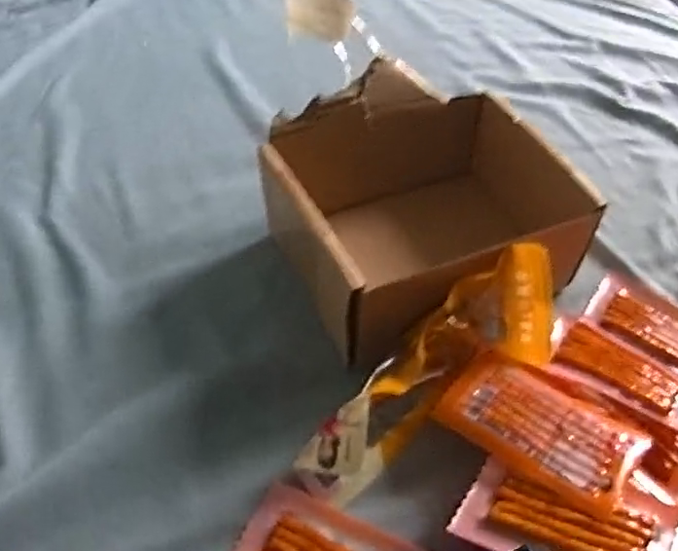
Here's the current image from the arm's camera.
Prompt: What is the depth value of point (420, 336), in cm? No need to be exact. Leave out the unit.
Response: 32

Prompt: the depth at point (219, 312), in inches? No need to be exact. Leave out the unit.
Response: 15

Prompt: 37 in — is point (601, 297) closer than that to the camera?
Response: Yes

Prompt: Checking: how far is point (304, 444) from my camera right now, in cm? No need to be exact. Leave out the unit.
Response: 32

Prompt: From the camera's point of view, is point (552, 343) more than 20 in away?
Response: No

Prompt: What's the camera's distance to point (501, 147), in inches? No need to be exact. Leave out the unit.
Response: 16

